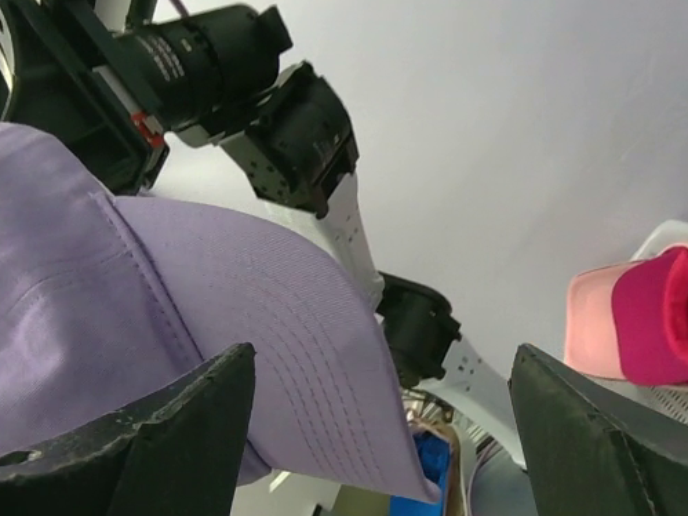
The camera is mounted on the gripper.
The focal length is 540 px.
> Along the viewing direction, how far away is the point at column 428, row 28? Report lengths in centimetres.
74.6 cm
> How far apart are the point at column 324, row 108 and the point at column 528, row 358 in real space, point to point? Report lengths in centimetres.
30.6 cm
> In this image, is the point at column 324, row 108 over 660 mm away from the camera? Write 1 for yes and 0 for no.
0
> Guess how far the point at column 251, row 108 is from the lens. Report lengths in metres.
0.378 m
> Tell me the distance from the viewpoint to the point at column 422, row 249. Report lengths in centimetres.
90.9 cm
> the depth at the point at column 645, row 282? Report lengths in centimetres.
70.2 cm
